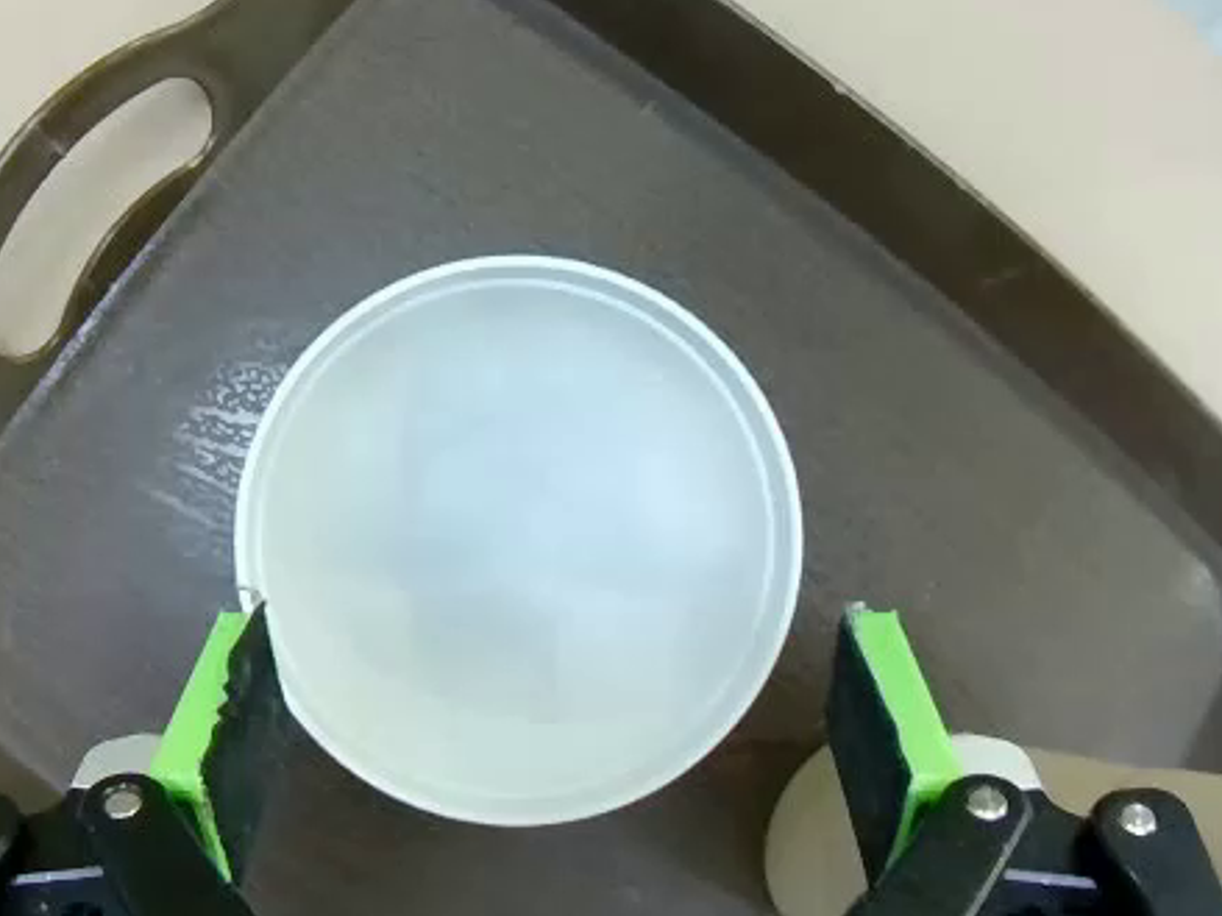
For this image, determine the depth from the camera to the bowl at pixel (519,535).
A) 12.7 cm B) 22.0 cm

B

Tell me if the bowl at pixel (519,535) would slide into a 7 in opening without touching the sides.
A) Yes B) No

A

